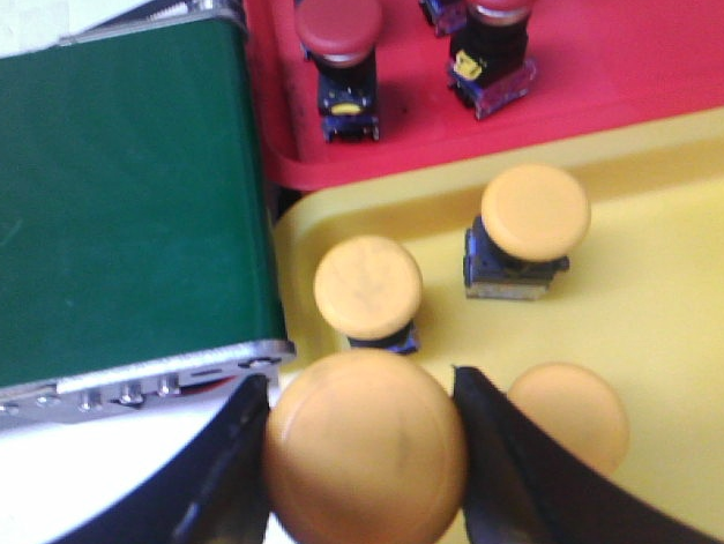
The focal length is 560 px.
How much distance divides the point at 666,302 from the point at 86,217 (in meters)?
0.26

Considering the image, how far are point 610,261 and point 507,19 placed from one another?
12.4 cm

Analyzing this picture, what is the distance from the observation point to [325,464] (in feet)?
0.31

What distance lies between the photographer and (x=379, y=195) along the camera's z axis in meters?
0.26

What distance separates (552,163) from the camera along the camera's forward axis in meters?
0.26

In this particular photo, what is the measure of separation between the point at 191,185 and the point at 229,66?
0.194ft

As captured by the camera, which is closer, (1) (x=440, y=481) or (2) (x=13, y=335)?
(1) (x=440, y=481)

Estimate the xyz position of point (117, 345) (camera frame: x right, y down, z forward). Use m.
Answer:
(-0.089, 0.027, 0.207)

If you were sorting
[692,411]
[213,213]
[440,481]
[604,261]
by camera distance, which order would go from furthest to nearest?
[604,261]
[692,411]
[213,213]
[440,481]

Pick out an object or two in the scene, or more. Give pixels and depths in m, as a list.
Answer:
- yellow button (366,453): 0.095 m
- red tray (637,66): 0.315 m
- yellow tray (661,287): 0.271 m

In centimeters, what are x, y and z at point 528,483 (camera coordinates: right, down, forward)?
(2.2, 2.7, 7.4)

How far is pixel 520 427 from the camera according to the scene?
0.09 meters

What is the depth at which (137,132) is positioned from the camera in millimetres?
238

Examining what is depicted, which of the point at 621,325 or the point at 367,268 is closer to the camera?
the point at 367,268

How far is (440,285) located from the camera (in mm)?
277

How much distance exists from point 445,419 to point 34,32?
1.251 ft

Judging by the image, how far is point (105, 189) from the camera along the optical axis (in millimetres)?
229

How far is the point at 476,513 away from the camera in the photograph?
0.318 feet
